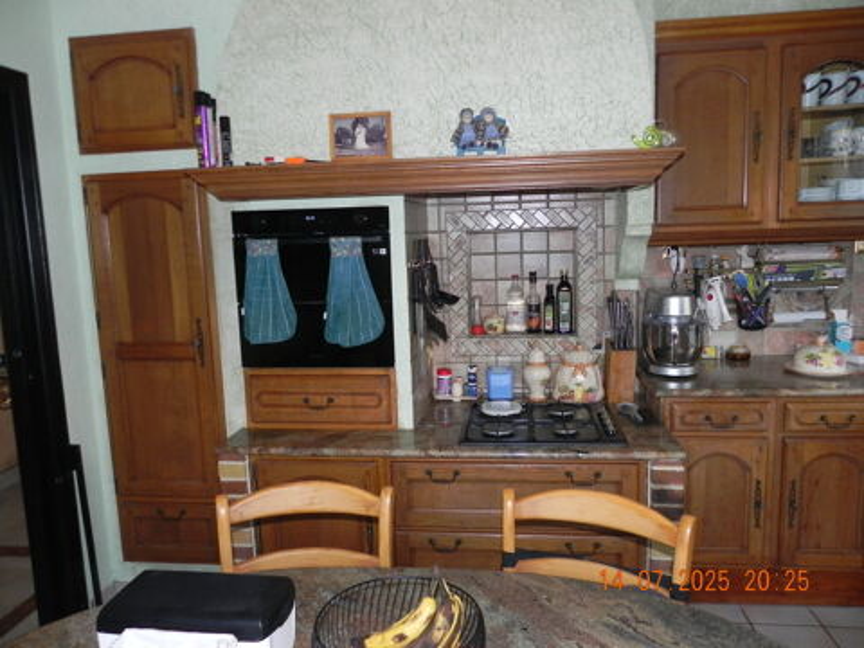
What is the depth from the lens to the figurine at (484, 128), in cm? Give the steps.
Opposite edges: (453, 133), (509, 133)
Actual span across the line of sight ≈ 20.2 cm
Apparent span = 509 - 453 = 56 px
Focal length ≈ 650 px
Depth = focal length * actual span / apparent span = 650 * 20.2 / 56 = 234.5 cm
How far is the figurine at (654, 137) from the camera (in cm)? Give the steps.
Opposite edges: (631, 140), (676, 136)
Actual span across the line of sight ≈ 14.9 cm
Apparent span = sqrt((676 - 631)^2 + (140 - 136)^2) = 45 px
Depth = focal length * actual span / apparent span = 650 * 14.9 / 45 = 215.2 cm
